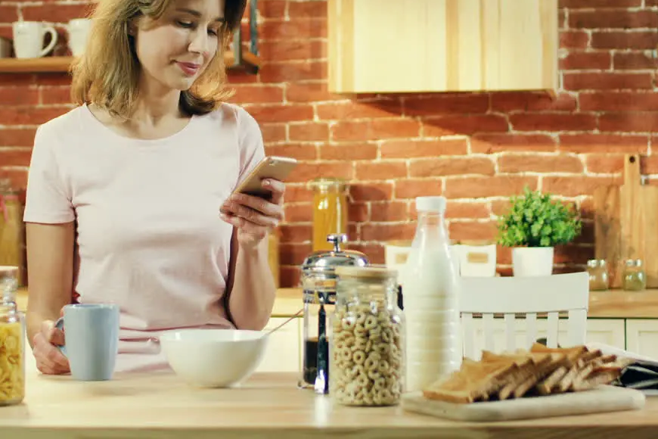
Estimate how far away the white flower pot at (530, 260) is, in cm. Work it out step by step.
Endpoints: (512, 261), (553, 261)
Actual span ~ 12.9 cm
Span in pixels = 553 - 512 = 41 px
Focal length ~ 1150 px
Distance = focal length * actual span / span in pixels = 1150 * 12.9 / 41 = 361.8 cm
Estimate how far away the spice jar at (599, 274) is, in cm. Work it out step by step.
Endpoints: (597, 259), (597, 290)
Actual span ~ 9.7 cm
Span in pixels = 290 - 259 = 31 px
Distance = focal length * actual span / span in pixels = 1150 * 9.7 / 31 = 359.8 cm
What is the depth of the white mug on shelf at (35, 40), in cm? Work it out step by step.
Endpoints: (12, 38), (58, 38)
Actual span ~ 15.3 cm
Span in pixels = 58 - 12 = 46 px
Distance = focal length * actual span / span in pixels = 1150 * 15.3 / 46 = 382.5 cm
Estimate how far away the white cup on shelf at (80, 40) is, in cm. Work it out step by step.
Endpoints: (78, 18), (78, 57)
Actual span ~ 12.9 cm
Span in pixels = 57 - 18 = 39 px
Distance = focal length * actual span / span in pixels = 1150 * 12.9 / 39 = 380.4 cm
